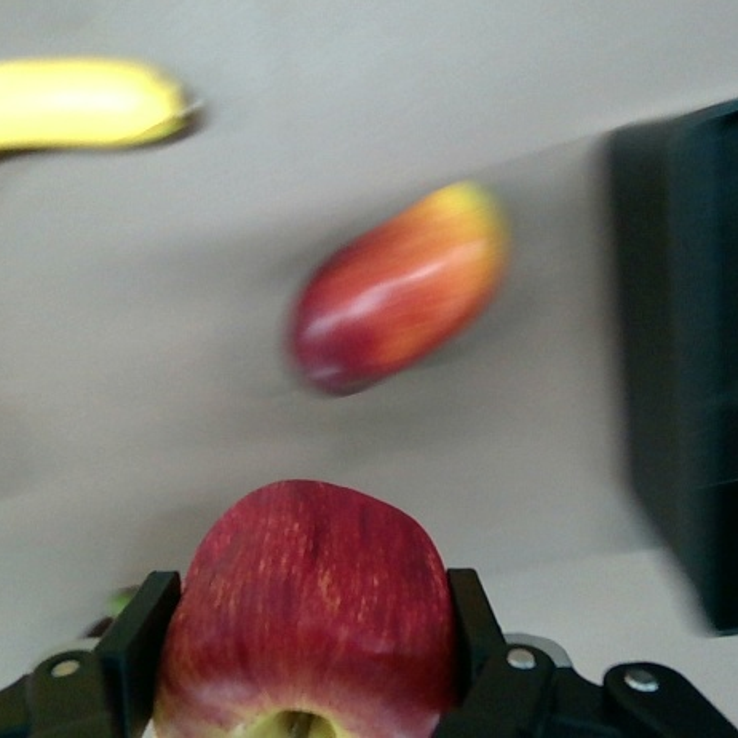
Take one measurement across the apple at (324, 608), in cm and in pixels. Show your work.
Real size ≈ 5.9 cm
Endpoints: (178, 608), (451, 608)
Size in the image = 451 - 178 = 273 px
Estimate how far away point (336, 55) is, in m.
0.288
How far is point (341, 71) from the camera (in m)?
0.291
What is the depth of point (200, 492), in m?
0.369
